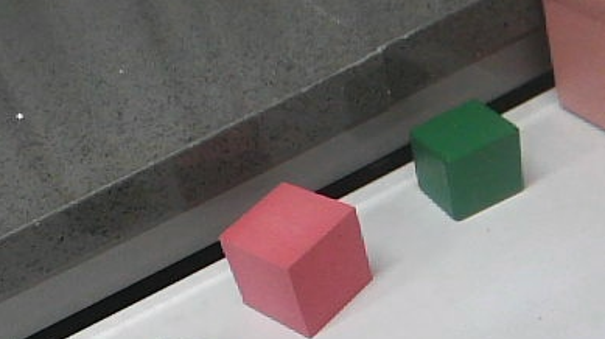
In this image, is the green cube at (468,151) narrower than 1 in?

No.

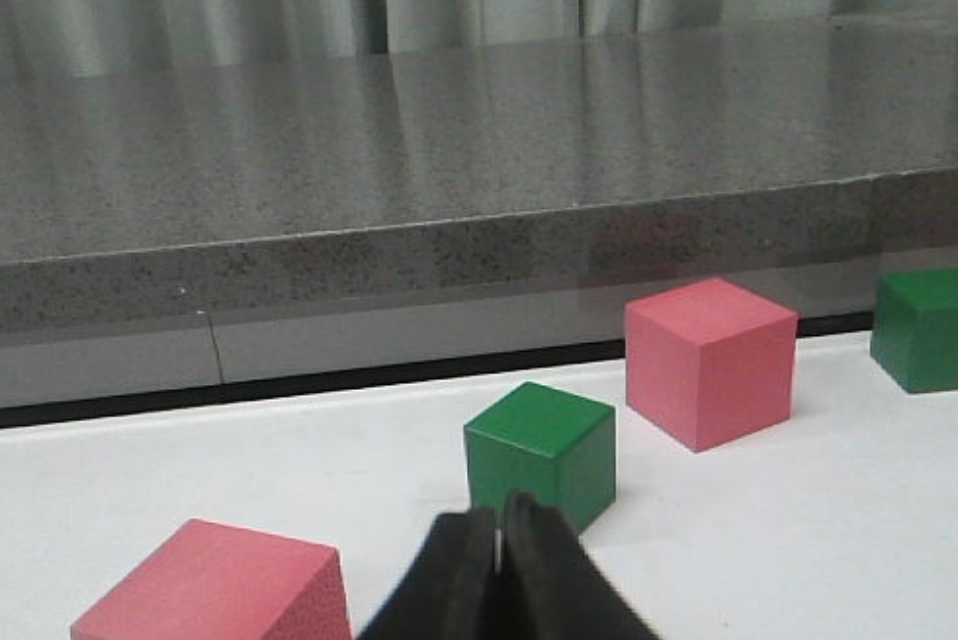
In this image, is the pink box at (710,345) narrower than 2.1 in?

No.

